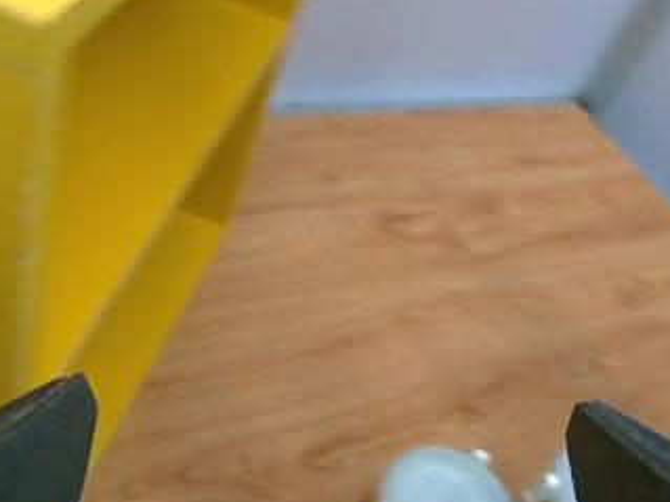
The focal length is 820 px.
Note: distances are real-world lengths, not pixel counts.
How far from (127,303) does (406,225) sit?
0.272 metres

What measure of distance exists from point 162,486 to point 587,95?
2.557 feet

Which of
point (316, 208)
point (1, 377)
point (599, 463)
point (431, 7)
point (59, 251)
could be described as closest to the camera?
point (599, 463)

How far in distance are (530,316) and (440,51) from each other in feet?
1.077

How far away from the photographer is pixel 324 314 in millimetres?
616

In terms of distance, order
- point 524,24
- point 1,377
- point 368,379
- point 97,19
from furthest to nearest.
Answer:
point 524,24 > point 368,379 > point 1,377 > point 97,19

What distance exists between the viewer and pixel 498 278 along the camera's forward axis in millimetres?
715

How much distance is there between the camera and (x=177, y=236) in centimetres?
61.0

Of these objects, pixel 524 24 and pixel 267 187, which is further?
pixel 524 24

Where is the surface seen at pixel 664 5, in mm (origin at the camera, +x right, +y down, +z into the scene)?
(377, -280, 953)

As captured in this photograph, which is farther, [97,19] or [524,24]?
[524,24]

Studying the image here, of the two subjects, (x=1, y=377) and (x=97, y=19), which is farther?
(x=1, y=377)

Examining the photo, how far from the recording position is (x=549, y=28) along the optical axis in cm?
93.4

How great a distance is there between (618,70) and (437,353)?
1.823 ft

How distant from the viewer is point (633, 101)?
1009 millimetres

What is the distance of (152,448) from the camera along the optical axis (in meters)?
0.492

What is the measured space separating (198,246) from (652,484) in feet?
1.709

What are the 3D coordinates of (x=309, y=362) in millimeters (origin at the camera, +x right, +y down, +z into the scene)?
(-18, 79, 579)

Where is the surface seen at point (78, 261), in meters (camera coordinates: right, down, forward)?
(-0.101, 0.004, 0.322)

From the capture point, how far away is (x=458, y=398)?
60.1cm

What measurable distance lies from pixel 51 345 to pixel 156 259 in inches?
11.76

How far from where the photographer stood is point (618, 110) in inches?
40.46

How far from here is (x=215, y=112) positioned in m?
0.423
